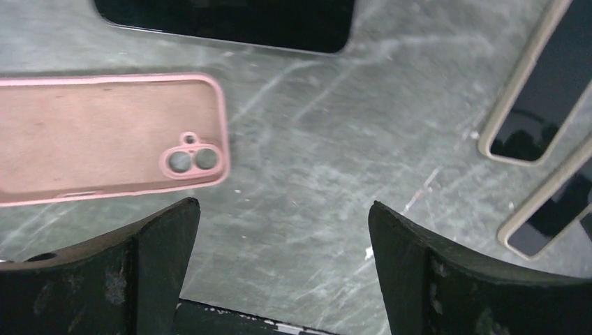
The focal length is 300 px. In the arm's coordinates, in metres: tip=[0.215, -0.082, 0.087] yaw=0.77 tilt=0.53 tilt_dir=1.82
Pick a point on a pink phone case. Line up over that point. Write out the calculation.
Pink phone case: pixel (95, 130)
Spot straight below the gripper: (256, 149)
Offset right in the image ~ -0.101 m
Offset up in the image ~ 0.022 m
Image right, in the arm's axes = (cos(yaw), sin(yaw)) = (cos(0.77), sin(0.77)) = (0.718, 0.696)
Image up, in the arm's axes = (-sin(yaw), cos(yaw)) = (-0.696, 0.718)
Move = offset right * image right + offset up * image up = -0.101 * (0.718, 0.696) + 0.022 * (-0.696, 0.718) = (-0.088, -0.054) m
Goal = tip + move = (0.215, -0.082) + (-0.088, -0.054) = (0.127, -0.136) m
Distance to move = sqrt((-0.088)**2 + (-0.054)**2) = 0.103 m
Already lined up (within 0.02 m)? 0.103 >= 0.02, so no
